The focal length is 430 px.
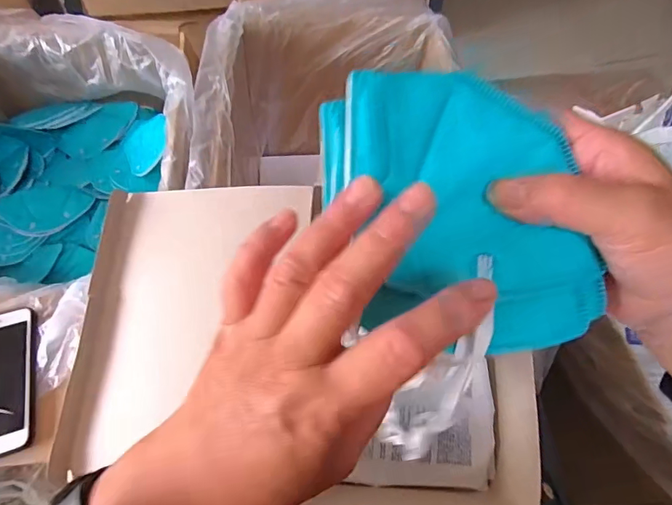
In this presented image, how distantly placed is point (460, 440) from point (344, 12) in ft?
2.683

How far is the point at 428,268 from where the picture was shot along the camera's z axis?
200 mm

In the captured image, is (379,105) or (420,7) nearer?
(379,105)

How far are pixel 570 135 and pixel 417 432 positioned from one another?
8.27 inches

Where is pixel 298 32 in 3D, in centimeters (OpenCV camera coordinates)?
(-7.8, -45.3, 89.1)

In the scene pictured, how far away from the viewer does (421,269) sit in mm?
200

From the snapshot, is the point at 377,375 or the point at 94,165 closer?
the point at 377,375

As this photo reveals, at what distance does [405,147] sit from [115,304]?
316mm

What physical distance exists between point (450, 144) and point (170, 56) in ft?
2.302

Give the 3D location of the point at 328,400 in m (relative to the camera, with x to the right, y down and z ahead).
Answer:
(-0.003, 0.056, 0.164)

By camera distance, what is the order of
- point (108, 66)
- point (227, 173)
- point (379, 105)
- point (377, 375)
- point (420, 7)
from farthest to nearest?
1. point (420, 7)
2. point (108, 66)
3. point (227, 173)
4. point (379, 105)
5. point (377, 375)

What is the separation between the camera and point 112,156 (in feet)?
2.743

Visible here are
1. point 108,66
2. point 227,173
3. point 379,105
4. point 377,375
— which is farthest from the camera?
point 108,66

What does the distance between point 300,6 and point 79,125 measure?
52.3 cm

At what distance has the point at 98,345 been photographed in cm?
38.1

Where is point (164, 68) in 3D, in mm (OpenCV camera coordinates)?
(-290, -310, 729)

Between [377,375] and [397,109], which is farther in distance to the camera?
[397,109]

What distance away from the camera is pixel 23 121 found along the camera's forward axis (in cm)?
89.3

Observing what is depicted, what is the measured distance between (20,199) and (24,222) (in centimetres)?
6.9

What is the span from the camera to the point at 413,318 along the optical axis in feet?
0.520

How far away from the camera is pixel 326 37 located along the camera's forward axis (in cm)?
90.6

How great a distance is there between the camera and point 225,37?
2.627ft

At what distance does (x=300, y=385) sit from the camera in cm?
16.6
